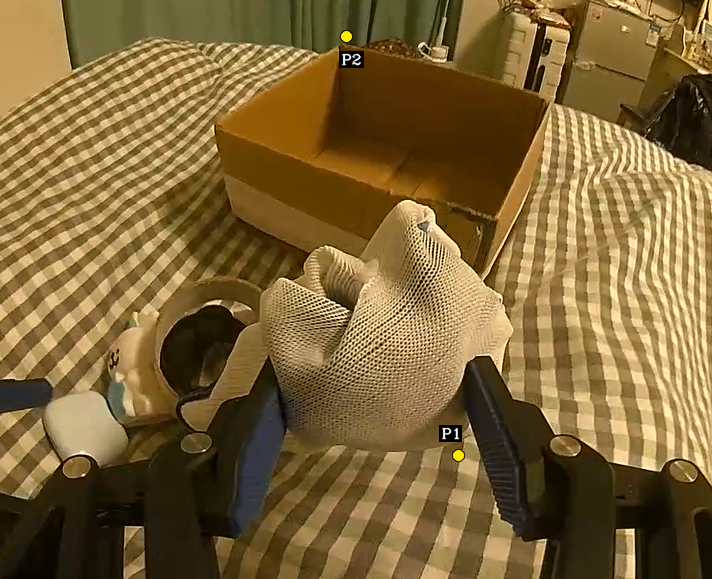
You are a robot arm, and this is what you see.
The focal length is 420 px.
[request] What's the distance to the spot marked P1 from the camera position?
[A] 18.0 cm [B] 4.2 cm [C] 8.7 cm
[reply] [A]
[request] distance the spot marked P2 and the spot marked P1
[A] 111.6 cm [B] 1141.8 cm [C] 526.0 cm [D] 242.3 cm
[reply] [D]
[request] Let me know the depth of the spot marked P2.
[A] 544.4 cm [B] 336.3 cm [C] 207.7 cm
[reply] [C]
